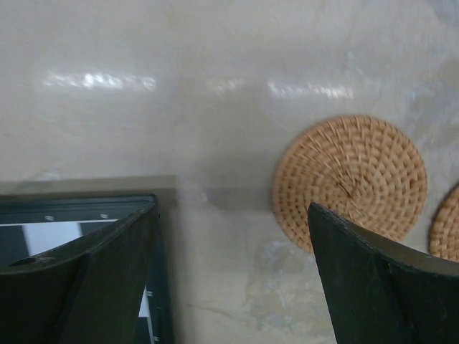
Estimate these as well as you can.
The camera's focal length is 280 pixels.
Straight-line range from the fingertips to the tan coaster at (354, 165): 87 millimetres.
